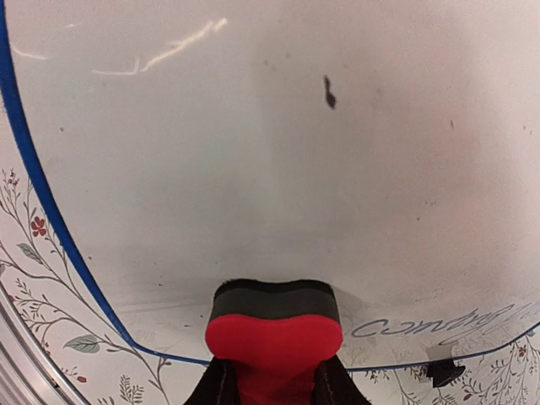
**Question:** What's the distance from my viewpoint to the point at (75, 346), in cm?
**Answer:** 16.0 centimetres

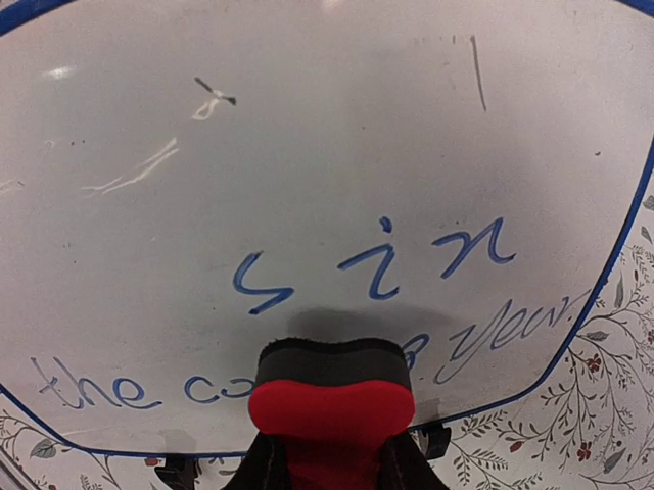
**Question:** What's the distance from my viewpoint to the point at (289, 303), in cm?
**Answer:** 10.1 centimetres

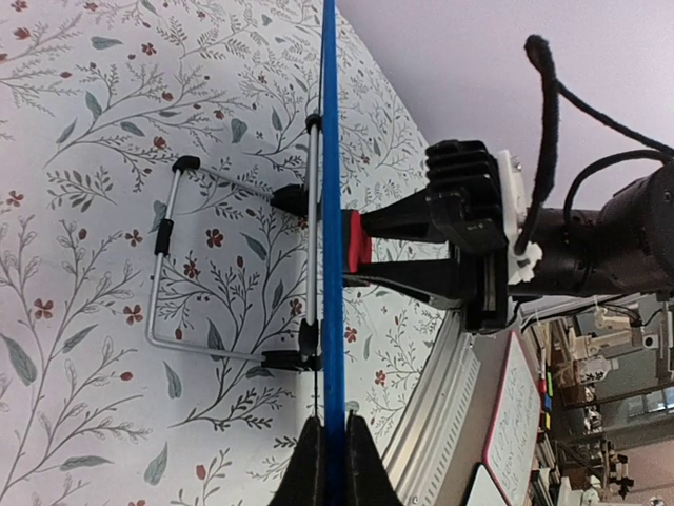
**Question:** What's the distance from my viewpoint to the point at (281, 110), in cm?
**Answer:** 39.1 centimetres

